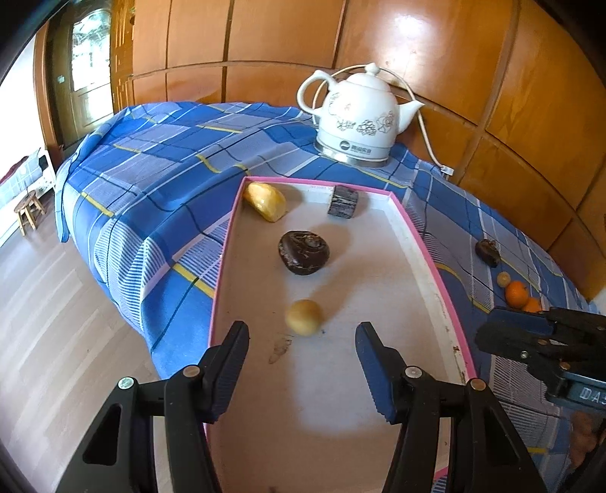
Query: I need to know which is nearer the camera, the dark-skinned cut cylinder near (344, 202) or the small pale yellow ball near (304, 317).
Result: the small pale yellow ball
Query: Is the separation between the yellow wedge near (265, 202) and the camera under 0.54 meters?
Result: yes
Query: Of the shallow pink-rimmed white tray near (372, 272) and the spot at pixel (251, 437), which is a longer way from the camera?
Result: the shallow pink-rimmed white tray near (372, 272)
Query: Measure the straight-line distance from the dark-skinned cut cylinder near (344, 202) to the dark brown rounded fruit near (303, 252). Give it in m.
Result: roughly 0.089 meters
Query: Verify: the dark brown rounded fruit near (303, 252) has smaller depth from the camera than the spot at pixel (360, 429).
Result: no
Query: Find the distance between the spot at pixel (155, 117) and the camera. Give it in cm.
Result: roughly 49.3 centimeters
